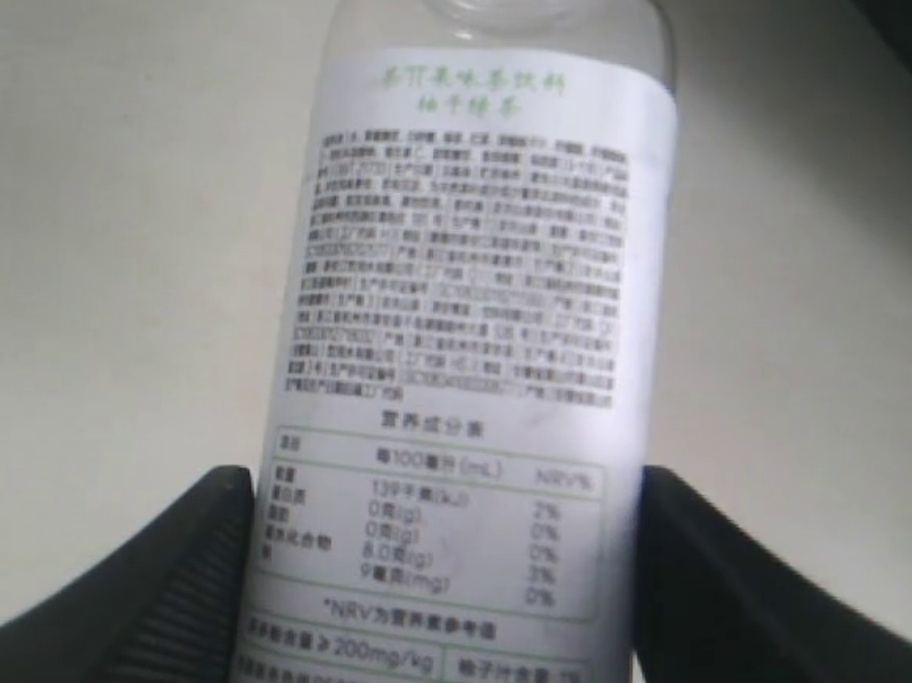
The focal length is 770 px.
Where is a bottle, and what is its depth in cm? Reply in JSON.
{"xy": [449, 489], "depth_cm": 9.8}
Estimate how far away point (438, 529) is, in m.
0.098
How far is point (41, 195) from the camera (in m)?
0.293
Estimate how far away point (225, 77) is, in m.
0.294
